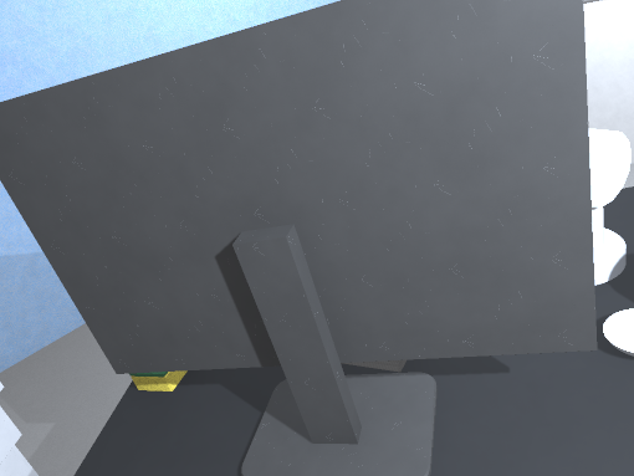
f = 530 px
From the camera's point of view, is point (399, 54) or the monitor at pixel (333, 203) farther away?
A: point (399, 54) B: the monitor at pixel (333, 203)
B
From the camera's point of view, is point (229, 257) or point (296, 113) farther away?
A: point (229, 257) B: point (296, 113)
A
From the camera's point of view, is point (485, 389) or point (475, 235) farther away?
A: point (485, 389) B: point (475, 235)
A
Where along the depth axis is point (477, 129), counting from the camera?
A: 22.0 cm B: 41.1 cm
B
